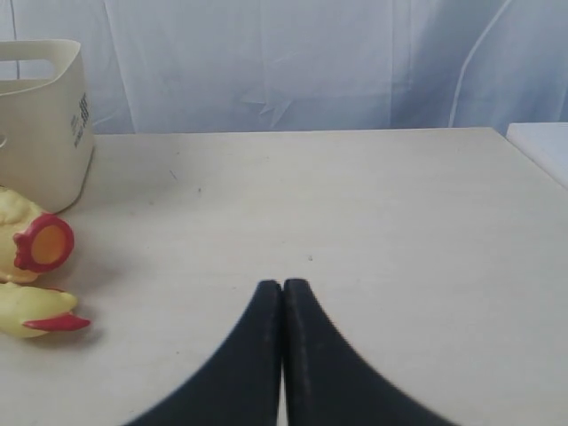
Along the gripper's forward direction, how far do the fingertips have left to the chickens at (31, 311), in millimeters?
178 mm
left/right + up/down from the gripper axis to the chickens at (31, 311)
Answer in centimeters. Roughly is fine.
left 19 cm, down 12 cm
